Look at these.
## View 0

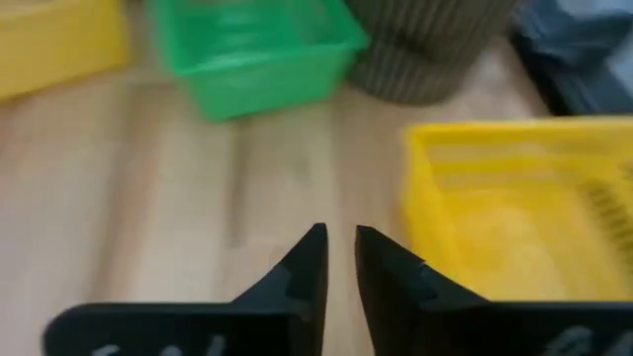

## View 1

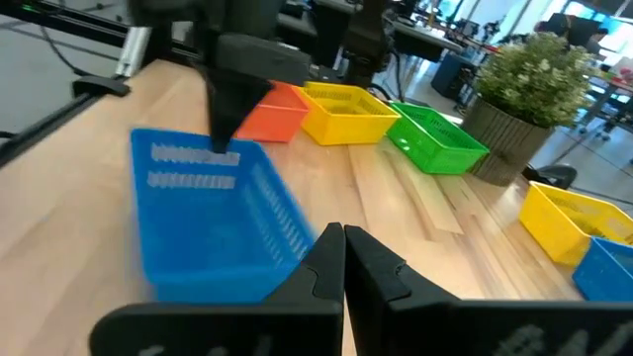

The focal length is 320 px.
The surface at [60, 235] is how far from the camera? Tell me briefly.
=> 23.0 centimetres, roughly.
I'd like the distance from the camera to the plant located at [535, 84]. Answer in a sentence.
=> It's 46.4 centimetres away.
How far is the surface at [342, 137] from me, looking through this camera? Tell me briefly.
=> Approximately 47.5 centimetres.
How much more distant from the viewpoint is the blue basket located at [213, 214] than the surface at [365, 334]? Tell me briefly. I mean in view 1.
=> Approximately 21.2 centimetres.
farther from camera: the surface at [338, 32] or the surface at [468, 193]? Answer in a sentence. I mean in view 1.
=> The more distant is the surface at [338, 32].
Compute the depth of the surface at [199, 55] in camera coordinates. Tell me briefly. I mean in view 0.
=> Somewhere near 25.4 centimetres.
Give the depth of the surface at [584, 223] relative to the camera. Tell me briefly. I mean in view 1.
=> 49.9 centimetres from the camera.
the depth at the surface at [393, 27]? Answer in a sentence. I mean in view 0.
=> I'd say 19.3 centimetres.
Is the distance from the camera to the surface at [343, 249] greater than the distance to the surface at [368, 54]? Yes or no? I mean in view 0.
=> No
